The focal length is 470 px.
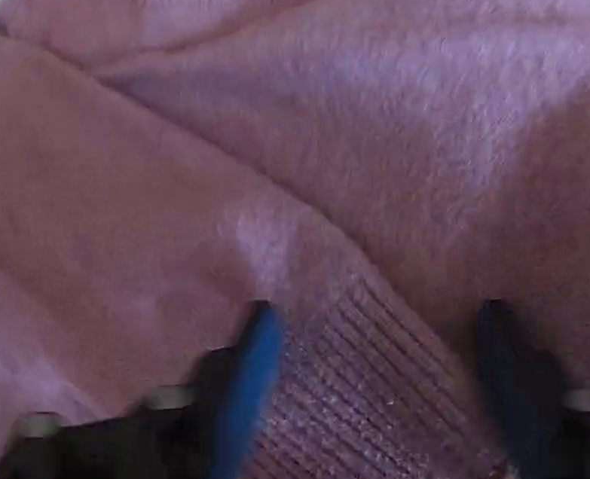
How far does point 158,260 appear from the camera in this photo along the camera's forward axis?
14.7cm

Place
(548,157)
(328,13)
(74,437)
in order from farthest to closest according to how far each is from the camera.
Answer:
(328,13), (548,157), (74,437)

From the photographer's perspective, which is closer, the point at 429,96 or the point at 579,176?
the point at 579,176

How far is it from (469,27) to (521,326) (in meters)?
0.08

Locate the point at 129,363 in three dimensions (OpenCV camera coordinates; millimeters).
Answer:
(-55, 41, 144)

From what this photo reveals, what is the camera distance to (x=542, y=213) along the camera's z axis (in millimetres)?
99

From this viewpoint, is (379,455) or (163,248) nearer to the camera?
(379,455)

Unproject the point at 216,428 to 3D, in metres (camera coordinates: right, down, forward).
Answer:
(-0.015, 0.034, 0.079)

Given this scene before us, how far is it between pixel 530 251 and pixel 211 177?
0.10 metres

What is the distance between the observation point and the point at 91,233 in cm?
16.1

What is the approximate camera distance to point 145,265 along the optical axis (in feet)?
0.49

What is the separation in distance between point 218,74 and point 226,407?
11.7cm

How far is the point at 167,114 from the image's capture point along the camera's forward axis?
0.17 meters

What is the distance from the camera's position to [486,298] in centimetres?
10.6

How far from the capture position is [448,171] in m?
0.12

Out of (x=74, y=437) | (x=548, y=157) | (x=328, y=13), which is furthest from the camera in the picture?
(x=328, y=13)

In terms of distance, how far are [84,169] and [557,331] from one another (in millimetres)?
171

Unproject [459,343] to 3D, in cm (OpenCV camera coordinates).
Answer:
(4.0, 2.6, 10.8)

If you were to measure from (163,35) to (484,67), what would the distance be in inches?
5.86

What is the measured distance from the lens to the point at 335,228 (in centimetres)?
12.9

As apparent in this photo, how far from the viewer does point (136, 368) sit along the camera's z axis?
0.14 metres

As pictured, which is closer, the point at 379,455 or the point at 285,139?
the point at 379,455
